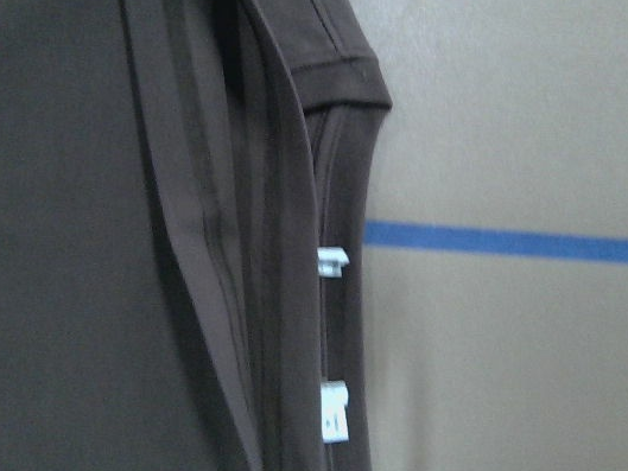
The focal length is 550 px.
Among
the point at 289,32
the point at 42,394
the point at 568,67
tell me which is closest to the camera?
the point at 42,394

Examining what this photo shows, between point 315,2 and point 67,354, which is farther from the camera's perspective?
point 315,2

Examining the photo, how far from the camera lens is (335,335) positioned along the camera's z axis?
0.678 feet

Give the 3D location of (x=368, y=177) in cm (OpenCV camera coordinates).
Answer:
(2.1, -2.3, 21.3)

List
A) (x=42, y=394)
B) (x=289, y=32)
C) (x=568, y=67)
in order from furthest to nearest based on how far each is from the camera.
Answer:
(x=568, y=67), (x=289, y=32), (x=42, y=394)

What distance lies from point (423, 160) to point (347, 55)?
0.051 meters

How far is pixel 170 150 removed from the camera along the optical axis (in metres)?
0.204

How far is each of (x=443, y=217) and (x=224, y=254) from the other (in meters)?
0.087

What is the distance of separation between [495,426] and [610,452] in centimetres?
5.0

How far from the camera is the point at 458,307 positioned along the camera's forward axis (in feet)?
0.715

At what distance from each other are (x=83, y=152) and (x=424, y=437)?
16.7 centimetres

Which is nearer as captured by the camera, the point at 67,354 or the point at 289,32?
the point at 67,354

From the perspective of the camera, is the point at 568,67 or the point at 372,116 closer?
the point at 372,116

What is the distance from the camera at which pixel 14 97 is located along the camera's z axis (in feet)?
0.649

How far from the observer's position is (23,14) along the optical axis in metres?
0.201

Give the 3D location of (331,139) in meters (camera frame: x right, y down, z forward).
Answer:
(0.007, -0.037, 0.211)

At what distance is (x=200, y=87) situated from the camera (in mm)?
207

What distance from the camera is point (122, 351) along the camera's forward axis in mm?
195

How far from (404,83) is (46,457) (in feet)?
0.634

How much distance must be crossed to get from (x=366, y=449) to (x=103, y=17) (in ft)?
0.624

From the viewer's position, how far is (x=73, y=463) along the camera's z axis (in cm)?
18.9

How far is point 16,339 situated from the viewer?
19.0cm

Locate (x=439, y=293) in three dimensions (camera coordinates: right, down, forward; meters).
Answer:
(0.049, 0.023, 0.217)
